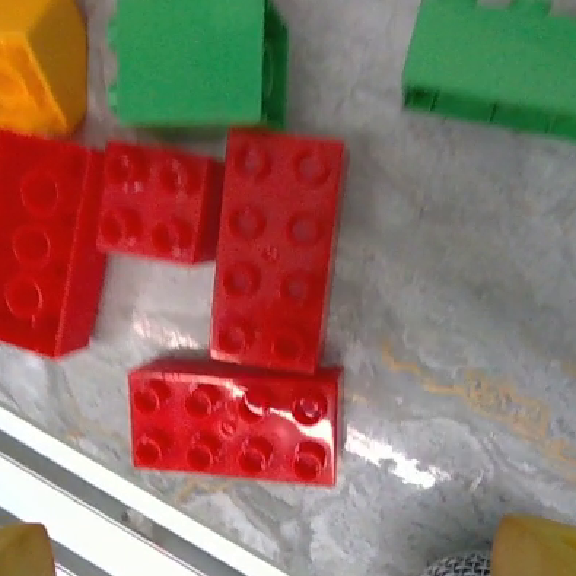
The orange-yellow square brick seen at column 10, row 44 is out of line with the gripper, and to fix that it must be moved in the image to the right.
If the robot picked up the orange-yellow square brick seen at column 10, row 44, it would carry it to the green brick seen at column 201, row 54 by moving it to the right in the frame.
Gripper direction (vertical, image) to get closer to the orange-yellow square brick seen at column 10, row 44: up.
